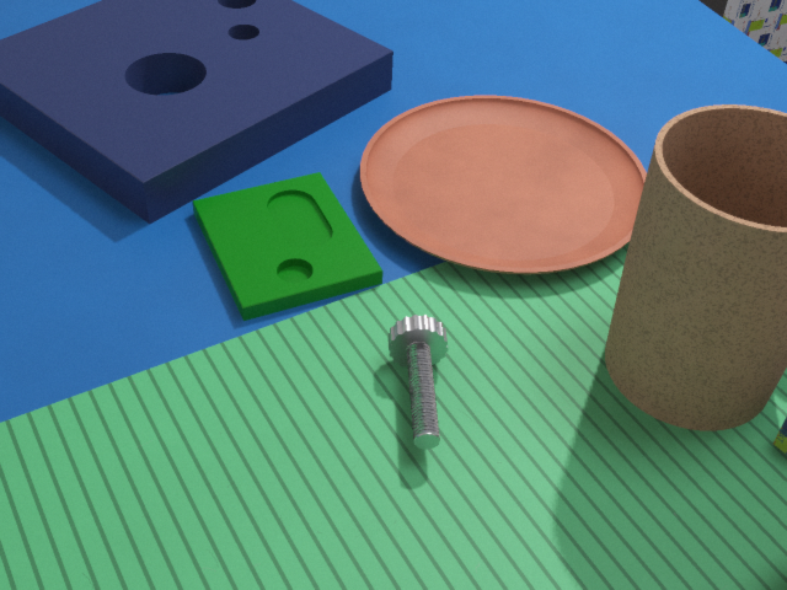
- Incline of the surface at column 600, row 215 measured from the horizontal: 0°
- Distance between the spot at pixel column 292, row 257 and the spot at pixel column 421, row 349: 100 millimetres
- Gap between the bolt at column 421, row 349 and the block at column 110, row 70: 163 millimetres
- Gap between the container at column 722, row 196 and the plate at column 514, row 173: 33 millimetres
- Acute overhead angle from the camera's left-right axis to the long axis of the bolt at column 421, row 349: 87°
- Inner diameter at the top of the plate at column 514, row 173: 164 millimetres
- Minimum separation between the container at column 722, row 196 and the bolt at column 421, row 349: 80 millimetres
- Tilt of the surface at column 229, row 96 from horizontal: 0°
